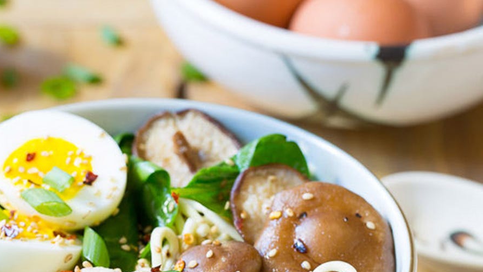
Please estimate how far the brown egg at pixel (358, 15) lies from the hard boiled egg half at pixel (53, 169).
about 0.164 metres

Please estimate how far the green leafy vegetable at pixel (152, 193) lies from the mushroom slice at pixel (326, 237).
about 0.068 metres

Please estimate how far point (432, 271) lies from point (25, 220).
about 0.172 metres

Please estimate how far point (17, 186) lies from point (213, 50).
about 0.142 metres

